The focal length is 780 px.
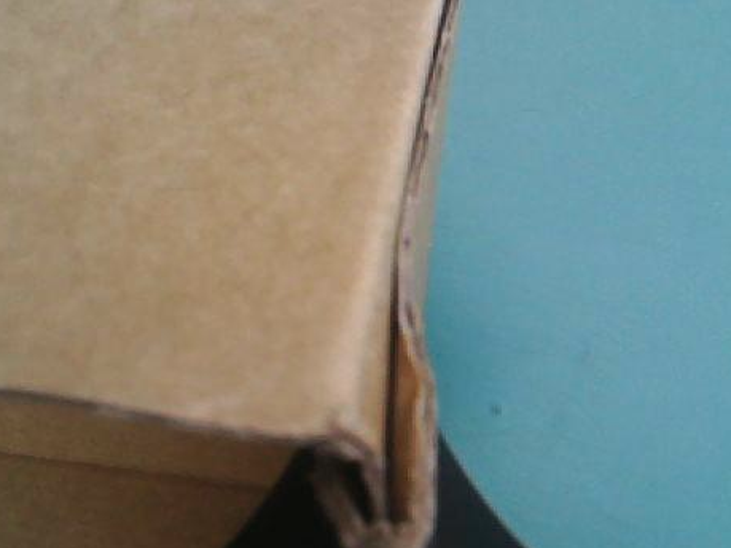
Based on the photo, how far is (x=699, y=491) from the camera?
0.280 m

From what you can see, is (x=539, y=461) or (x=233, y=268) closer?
(x=233, y=268)

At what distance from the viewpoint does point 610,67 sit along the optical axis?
11.16 inches

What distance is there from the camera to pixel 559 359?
0.923 ft

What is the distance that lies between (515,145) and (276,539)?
0.222 meters

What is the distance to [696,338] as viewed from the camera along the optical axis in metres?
0.281

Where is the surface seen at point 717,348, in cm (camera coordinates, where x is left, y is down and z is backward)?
(-12.5, 2.6, -28.1)

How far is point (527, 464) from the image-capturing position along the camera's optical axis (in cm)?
28.1

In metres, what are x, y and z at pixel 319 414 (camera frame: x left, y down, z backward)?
(0.005, 0.014, -0.080)

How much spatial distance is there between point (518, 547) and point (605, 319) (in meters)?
0.210

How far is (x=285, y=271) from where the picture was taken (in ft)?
0.308

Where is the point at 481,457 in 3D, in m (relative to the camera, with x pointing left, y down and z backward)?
(-0.041, 0.065, -0.281)

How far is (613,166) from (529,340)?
69 millimetres

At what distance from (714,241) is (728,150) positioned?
33 mm

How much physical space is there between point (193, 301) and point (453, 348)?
200 mm

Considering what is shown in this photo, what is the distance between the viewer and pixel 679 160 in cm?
28.3

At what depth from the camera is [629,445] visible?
281 millimetres

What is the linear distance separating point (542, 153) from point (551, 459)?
10.9cm

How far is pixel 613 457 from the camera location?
11.05 inches

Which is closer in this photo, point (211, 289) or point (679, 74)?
point (211, 289)

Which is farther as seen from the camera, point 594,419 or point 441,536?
point 594,419
